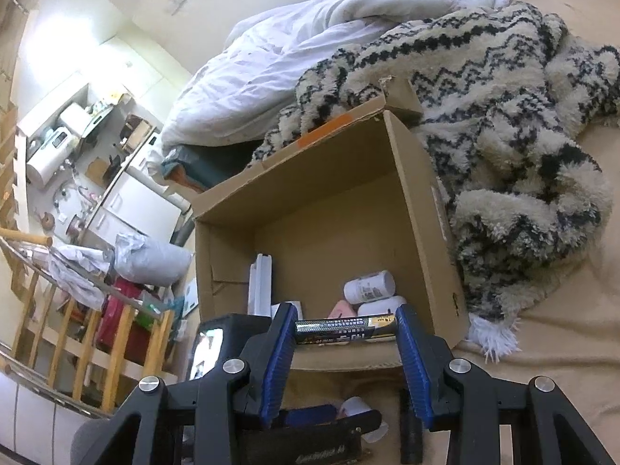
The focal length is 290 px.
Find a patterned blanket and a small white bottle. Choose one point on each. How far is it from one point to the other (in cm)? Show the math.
Patterned blanket: pixel (508, 89), depth: about 25.1 cm
Small white bottle: pixel (379, 285), depth: about 27.0 cm
Offset across the image: about 25.3 cm
Depth offset = 27.0 - 25.1 = 1.9 cm
Total distance = sqrt(offset across the image^2 + depth offset^2) = sqrt(25.3^2 + 1.9^2) = 25.4 cm
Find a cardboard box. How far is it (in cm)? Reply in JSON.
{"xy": [345, 204], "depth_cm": 33.4}
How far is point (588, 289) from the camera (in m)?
0.18
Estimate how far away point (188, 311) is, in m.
1.52
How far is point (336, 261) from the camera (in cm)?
33.1
